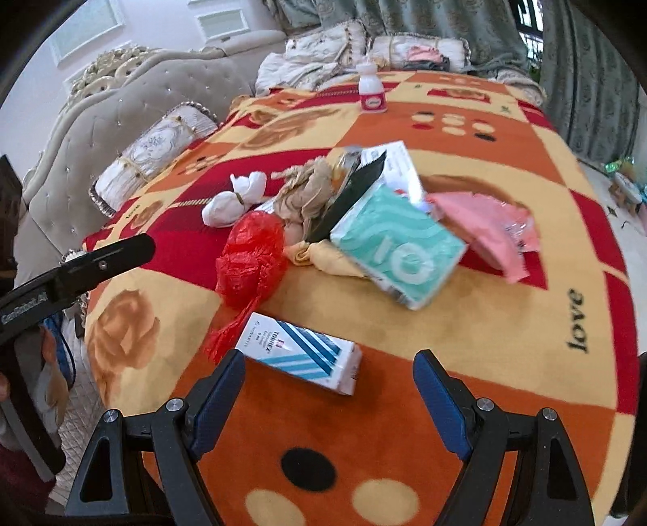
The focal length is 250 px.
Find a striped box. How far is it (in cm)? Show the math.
Position in the image: (301, 358)
Edges: (292, 375), (309, 329)
Size in pixels = sqrt((309 - 292)^2 + (375 - 329)^2) = 49 px
Physical size ≈ 2.7 cm
Distance = focal length * physical size / size in pixels = 250 * 2.7 / 49 = 13.8 cm
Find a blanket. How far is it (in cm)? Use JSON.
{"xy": [506, 324], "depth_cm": 14.0}
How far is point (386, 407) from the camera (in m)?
0.136
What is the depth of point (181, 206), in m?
0.349
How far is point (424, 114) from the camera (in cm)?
35.1
